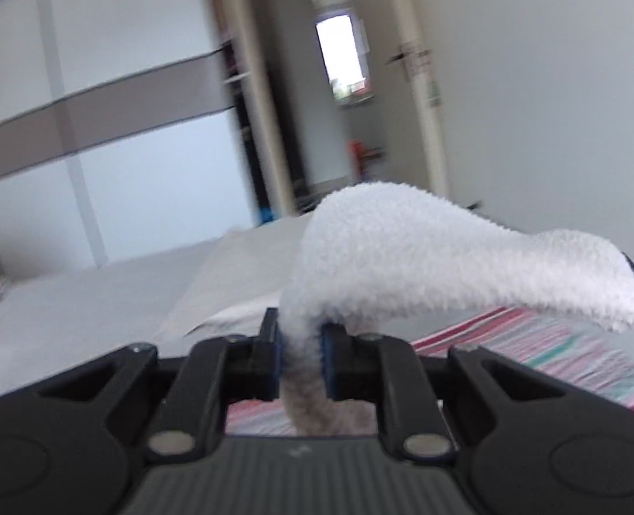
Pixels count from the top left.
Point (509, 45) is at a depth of 129.0 cm.
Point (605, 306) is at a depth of 9.4 cm.
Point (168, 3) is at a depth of 174.5 cm.
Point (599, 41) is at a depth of 91.9 cm.
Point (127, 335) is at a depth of 81.6 cm.
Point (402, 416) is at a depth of 6.8 cm.
